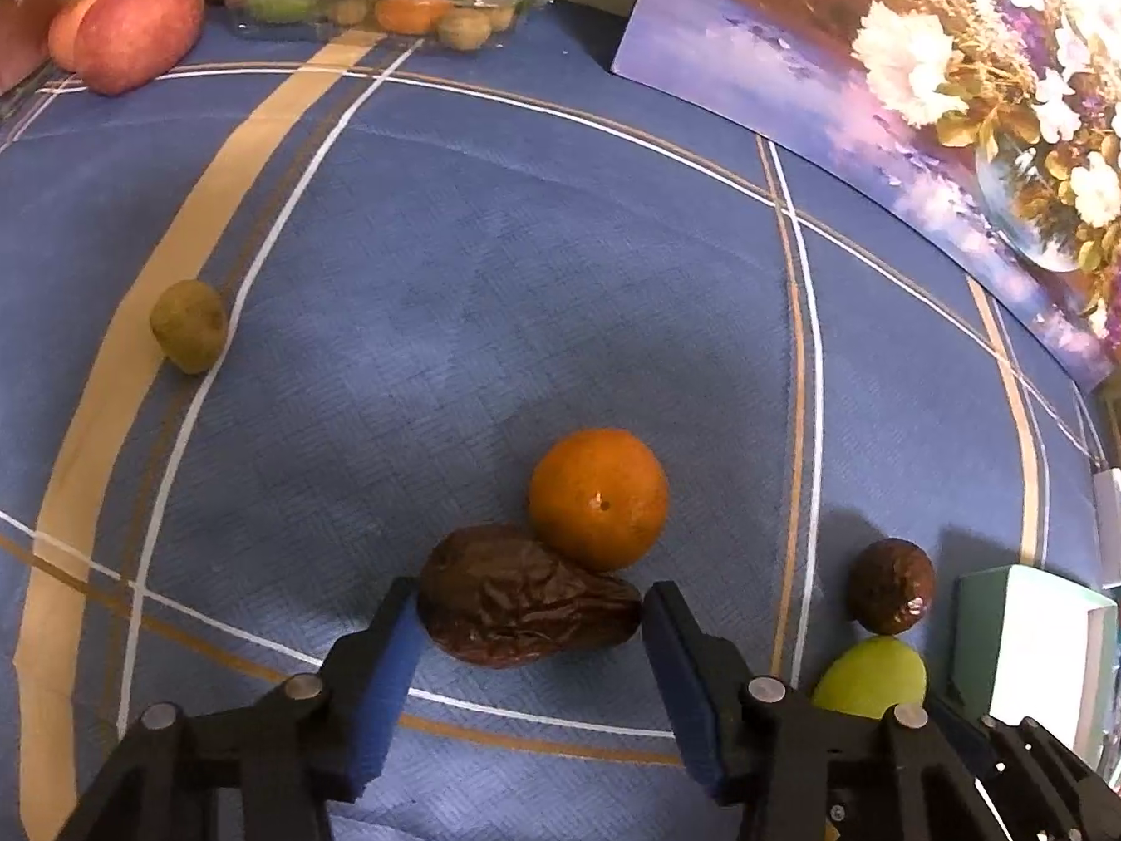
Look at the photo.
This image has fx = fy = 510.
Question: To pick up the wrinkled dark brown date at (x=499, y=598), how wide is it across (cm)? Use a full sentence.
Answer: The wrinkled dark brown date at (x=499, y=598) has a width of 2.8 cm.

